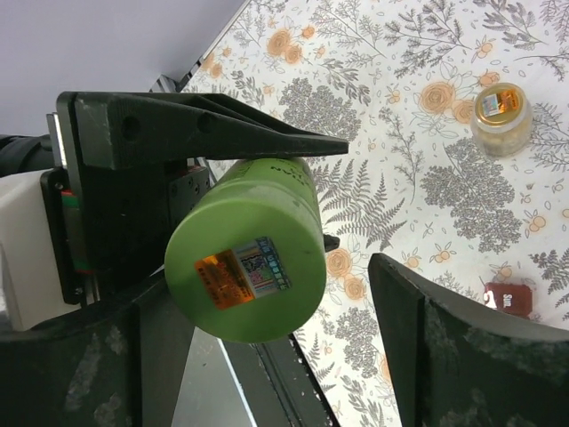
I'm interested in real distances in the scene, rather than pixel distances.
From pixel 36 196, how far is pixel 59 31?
633 mm

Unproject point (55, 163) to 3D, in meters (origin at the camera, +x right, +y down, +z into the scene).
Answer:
(-0.079, -0.018, 0.117)

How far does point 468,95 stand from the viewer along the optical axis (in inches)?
15.59

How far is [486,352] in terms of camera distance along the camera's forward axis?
0.201ft

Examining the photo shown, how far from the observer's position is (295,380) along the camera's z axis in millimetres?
483

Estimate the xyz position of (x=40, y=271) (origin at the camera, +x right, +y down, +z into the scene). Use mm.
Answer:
(-80, 18, 111)

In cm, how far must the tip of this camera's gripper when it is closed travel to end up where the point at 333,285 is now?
33.1

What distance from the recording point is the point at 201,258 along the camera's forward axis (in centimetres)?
10.2

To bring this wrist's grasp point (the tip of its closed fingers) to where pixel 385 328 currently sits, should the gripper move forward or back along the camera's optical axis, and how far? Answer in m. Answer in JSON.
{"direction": "back", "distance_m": 0.022}

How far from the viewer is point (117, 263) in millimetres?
128

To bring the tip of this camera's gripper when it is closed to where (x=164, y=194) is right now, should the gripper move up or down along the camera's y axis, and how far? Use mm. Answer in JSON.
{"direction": "up", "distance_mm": 29}

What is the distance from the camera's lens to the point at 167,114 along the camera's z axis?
0.12 meters

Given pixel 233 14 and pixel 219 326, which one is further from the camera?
pixel 233 14

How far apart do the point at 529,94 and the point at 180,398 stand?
67.4cm

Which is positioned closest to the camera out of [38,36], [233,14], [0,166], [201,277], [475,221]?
[201,277]

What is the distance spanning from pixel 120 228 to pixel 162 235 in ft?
0.10

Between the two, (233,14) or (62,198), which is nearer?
(62,198)

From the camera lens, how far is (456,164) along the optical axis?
0.40 metres

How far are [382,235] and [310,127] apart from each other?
192 mm

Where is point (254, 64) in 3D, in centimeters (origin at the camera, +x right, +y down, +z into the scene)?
(-5.7, -25.9, 58.9)

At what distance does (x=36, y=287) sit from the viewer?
110mm

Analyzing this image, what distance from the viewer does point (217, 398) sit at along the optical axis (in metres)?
0.56

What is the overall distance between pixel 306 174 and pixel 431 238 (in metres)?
0.30

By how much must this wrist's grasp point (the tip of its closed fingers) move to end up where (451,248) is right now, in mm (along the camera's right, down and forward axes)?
(186, 16, 242)

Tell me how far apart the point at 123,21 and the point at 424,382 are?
0.72 m

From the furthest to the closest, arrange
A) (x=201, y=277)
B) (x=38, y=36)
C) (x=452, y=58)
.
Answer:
(x=38, y=36), (x=452, y=58), (x=201, y=277)

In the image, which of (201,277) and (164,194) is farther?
(164,194)
